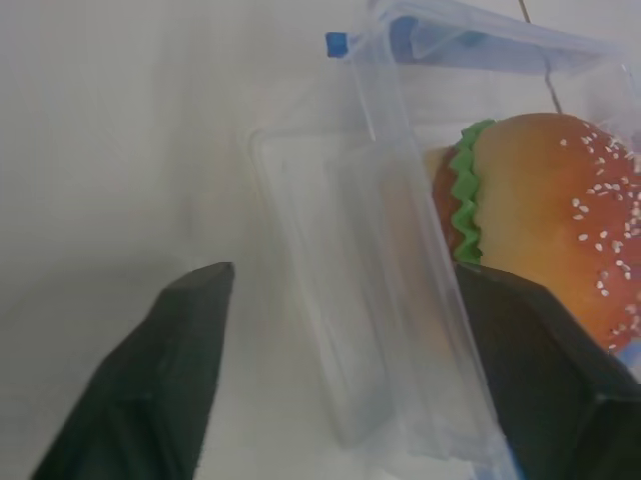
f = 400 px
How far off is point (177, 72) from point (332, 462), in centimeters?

13.1 cm.

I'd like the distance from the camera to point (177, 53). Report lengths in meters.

0.117 m.

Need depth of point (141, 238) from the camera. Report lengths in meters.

0.105 m.

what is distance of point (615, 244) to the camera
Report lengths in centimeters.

11.3 cm.

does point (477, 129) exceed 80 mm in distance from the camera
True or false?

True.

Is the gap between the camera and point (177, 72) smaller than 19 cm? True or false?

True.

